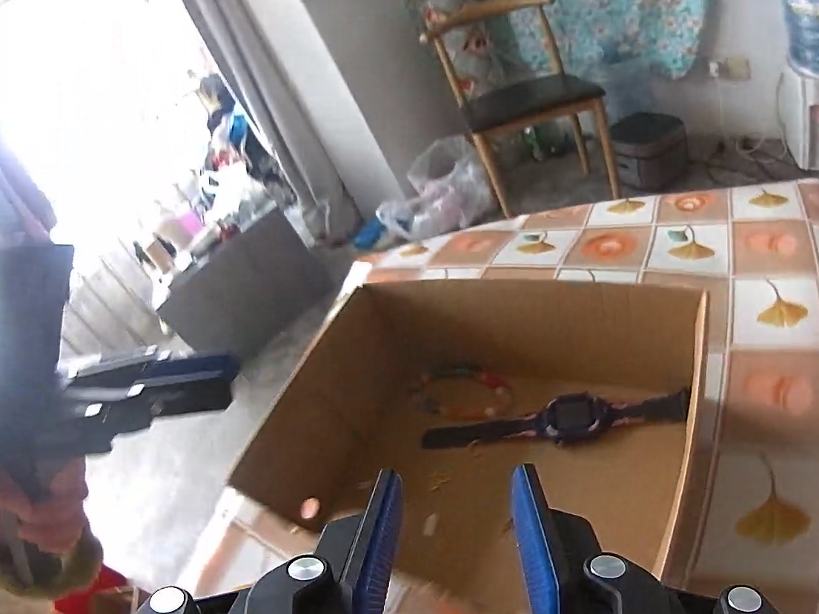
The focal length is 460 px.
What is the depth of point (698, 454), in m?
0.302
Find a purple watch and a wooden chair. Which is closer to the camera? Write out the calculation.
Purple watch: at (573, 415), depth ≈ 35.0 cm
Wooden chair: at (521, 85), depth ≈ 125.1 cm
Compare the depths: 35.0 < 125.1
Closer to the camera: purple watch
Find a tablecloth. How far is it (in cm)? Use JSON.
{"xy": [773, 329], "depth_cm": 33.2}
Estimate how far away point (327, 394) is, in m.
0.382
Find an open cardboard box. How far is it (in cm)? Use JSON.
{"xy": [521, 329], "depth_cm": 37.0}
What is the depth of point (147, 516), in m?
1.205
